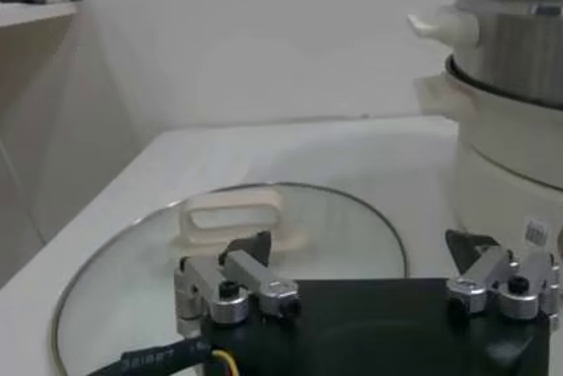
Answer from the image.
The distance between the lens and the lid near [335, 237] is 16 inches.
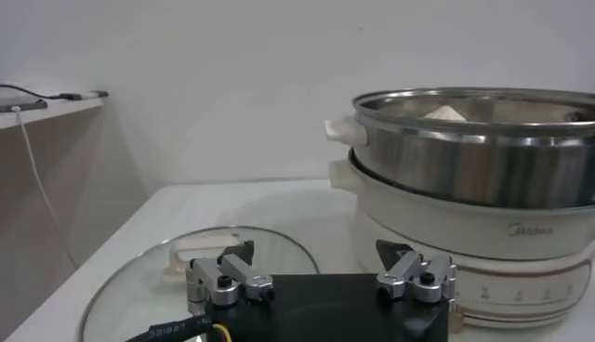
The distance between the lens and the lid near [139, 299] is 15 inches.
